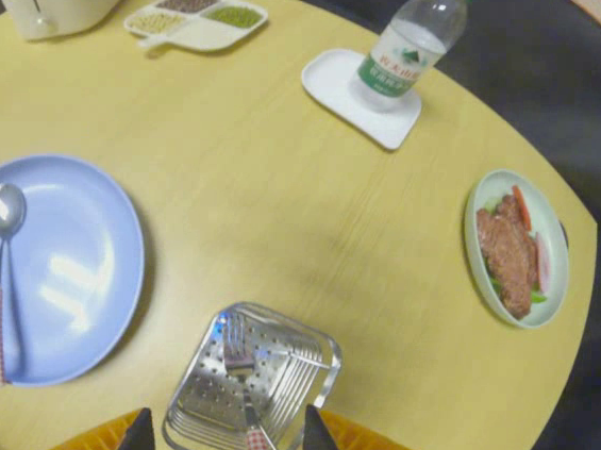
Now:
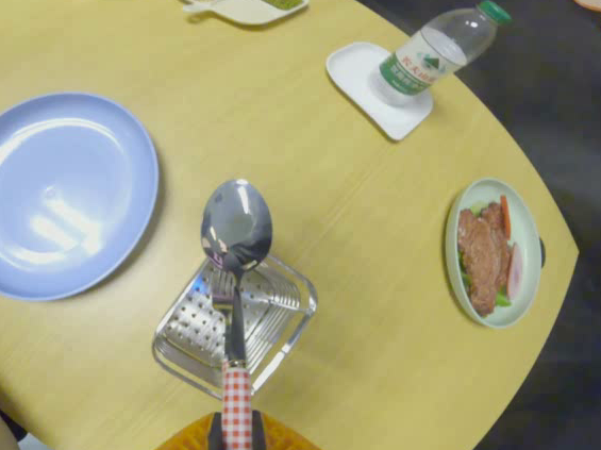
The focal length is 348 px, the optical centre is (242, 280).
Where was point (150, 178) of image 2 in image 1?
[133, 237]
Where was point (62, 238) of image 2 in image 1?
[55, 316]
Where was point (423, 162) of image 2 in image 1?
[425, 167]
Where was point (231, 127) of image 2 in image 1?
[215, 163]
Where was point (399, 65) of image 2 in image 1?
[377, 66]
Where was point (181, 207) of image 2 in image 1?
[178, 263]
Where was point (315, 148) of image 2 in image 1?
[310, 172]
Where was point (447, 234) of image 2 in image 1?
[467, 241]
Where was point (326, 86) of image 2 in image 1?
[306, 104]
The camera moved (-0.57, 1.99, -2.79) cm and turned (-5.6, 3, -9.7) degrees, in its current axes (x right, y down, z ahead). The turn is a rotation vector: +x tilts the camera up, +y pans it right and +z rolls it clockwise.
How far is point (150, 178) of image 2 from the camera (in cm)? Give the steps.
Same point in image 1: (133, 237)
Lens distortion: too large to triangulate
Estimated depth ~ 27.6 cm
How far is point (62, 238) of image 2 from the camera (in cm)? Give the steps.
Same point in image 1: (55, 316)
Lens distortion: too large to triangulate
Estimated depth ~ 28.2 cm
